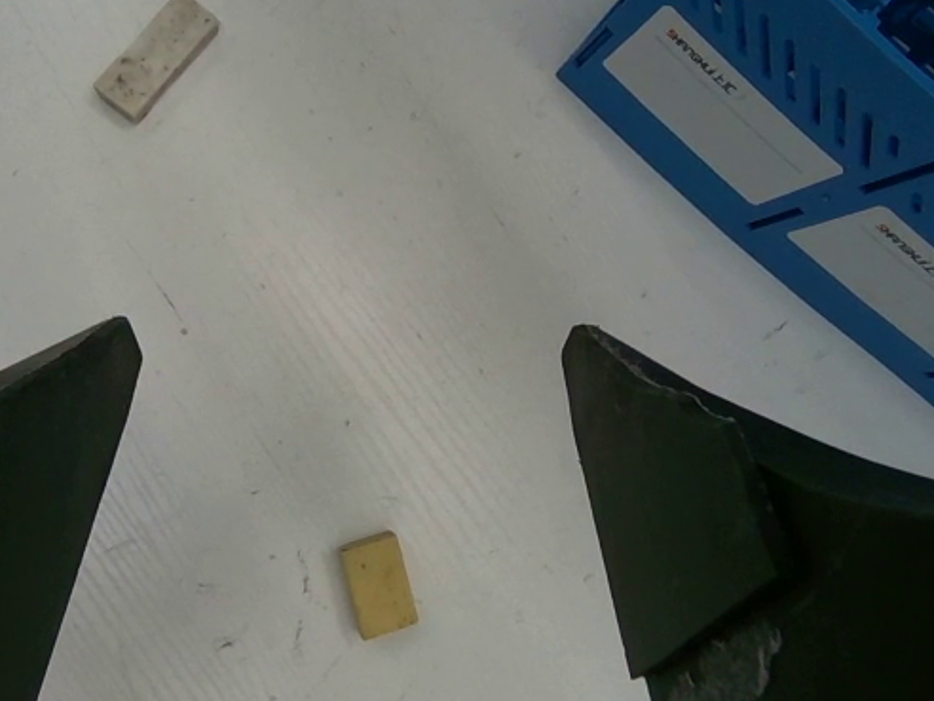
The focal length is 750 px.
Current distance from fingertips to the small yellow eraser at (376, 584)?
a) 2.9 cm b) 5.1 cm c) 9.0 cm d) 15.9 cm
d)
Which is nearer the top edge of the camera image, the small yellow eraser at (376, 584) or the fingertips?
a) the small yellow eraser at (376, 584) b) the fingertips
b)
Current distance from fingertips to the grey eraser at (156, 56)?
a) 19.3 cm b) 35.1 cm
a)
